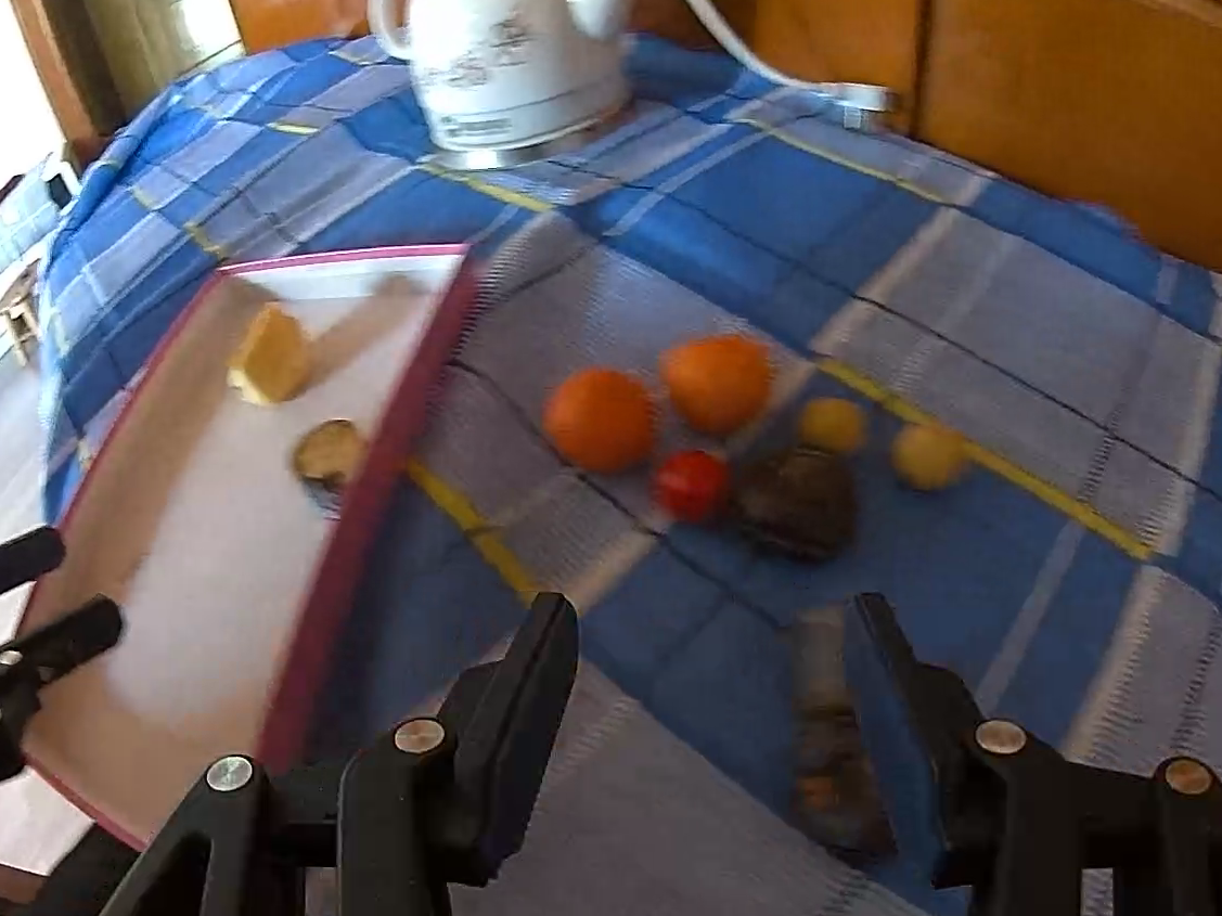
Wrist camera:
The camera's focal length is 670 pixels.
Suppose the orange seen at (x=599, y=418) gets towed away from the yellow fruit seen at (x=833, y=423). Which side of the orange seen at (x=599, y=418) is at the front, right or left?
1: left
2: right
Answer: 1
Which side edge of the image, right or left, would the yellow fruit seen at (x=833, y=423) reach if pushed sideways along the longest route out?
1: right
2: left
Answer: 2
